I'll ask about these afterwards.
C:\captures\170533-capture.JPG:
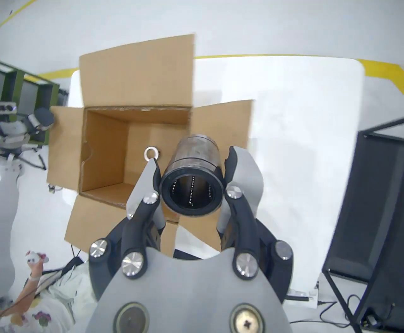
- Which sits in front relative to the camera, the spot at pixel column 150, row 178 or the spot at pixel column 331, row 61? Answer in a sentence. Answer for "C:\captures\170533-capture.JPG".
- Out of the spot at pixel column 150, row 178 and the spot at pixel column 331, row 61, closest to the camera is the spot at pixel column 150, row 178.
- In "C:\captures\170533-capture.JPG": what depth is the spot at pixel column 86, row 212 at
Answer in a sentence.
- Seen from the camera, the spot at pixel column 86, row 212 lies at a depth of 36.4 cm.
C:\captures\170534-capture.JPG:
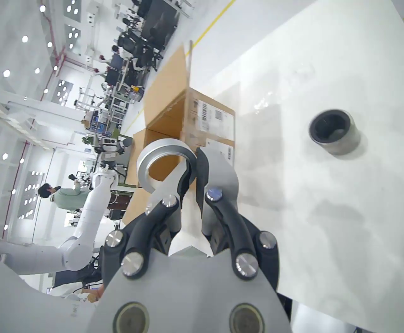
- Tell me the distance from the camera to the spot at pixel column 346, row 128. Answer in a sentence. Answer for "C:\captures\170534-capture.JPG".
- The distance between the lens and the spot at pixel column 346, row 128 is 17.9 cm.
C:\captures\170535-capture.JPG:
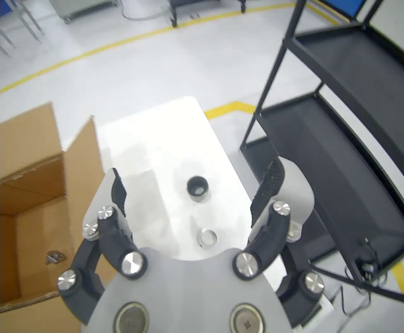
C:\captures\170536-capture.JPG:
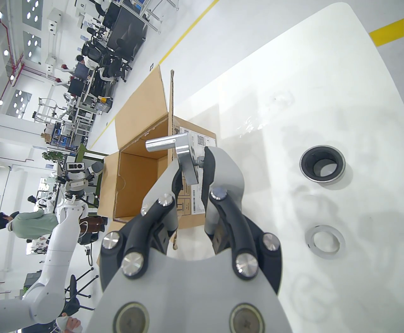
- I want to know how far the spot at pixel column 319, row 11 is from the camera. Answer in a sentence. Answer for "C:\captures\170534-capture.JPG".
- The spot at pixel column 319, row 11 is at a depth of 28.1 cm.
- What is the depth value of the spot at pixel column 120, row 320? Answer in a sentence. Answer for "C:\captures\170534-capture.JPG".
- Relative to the camera, the spot at pixel column 120, row 320 sits at a depth of 4.2 cm.
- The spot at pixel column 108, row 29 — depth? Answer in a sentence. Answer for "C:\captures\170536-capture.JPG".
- Looking through the camera, the spot at pixel column 108, row 29 is about 312.3 cm away.
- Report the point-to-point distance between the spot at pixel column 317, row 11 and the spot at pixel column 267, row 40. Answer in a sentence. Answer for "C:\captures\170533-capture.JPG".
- Measured point to point, the spot at pixel column 317, row 11 and the spot at pixel column 267, row 40 are 36.1 cm apart.
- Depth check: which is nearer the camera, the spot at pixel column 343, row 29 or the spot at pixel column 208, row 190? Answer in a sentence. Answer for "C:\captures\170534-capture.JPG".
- Comparing the spot at pixel column 343, row 29 and the spot at pixel column 208, row 190, the smaller distance from the camera belongs to the spot at pixel column 208, row 190.
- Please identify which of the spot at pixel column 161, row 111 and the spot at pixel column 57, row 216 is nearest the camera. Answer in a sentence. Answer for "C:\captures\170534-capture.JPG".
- Between the spot at pixel column 57, row 216 and the spot at pixel column 161, row 111, the nearer to the camera turns out to be the spot at pixel column 161, row 111.
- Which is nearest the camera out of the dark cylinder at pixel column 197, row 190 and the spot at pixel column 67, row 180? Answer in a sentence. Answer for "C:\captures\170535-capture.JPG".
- Between the dark cylinder at pixel column 197, row 190 and the spot at pixel column 67, row 180, the one more in the foreground is the spot at pixel column 67, row 180.
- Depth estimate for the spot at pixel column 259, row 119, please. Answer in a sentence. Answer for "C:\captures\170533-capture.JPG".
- The spot at pixel column 259, row 119 lies at roughly 39.3 cm from the camera.
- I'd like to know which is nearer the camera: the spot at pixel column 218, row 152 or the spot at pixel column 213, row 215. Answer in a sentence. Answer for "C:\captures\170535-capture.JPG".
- The spot at pixel column 218, row 152 and the spot at pixel column 213, row 215 differ in depth, and the closer of them is the spot at pixel column 213, row 215.
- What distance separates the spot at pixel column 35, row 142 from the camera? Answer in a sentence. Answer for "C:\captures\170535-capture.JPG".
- The spot at pixel column 35, row 142 appears at a camera distance of 27.0 cm.
